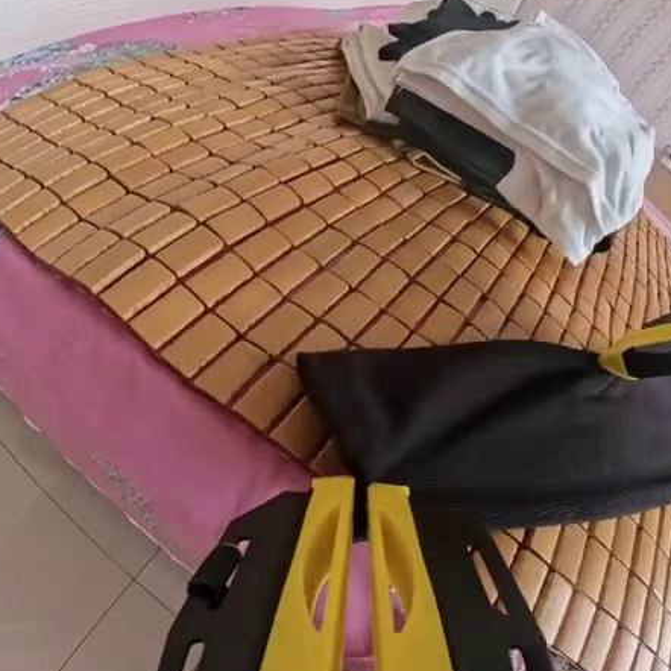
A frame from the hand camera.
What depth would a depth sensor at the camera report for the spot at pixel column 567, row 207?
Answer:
About 41.2 centimetres from the camera.
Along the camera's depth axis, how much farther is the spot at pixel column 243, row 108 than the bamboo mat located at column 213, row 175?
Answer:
About 10.8 centimetres.
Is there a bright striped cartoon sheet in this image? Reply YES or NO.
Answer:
NO.
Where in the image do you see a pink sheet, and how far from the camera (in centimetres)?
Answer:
column 76, row 372, 26.6 centimetres
